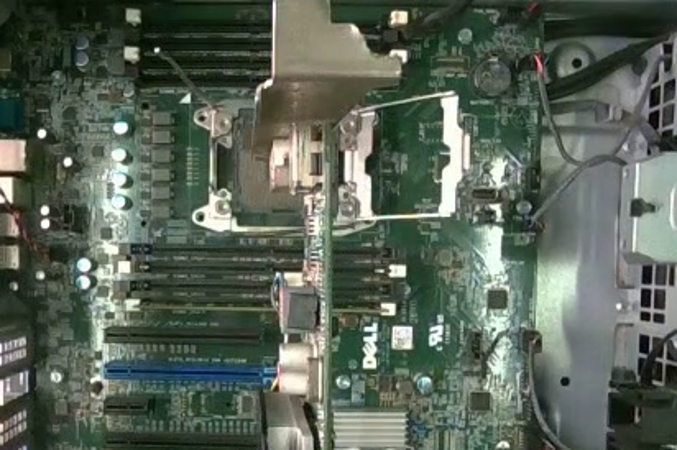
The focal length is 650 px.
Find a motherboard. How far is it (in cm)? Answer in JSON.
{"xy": [158, 258], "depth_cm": 36.6}
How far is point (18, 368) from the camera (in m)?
0.35
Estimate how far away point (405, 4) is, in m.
0.35
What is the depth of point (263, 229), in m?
0.36
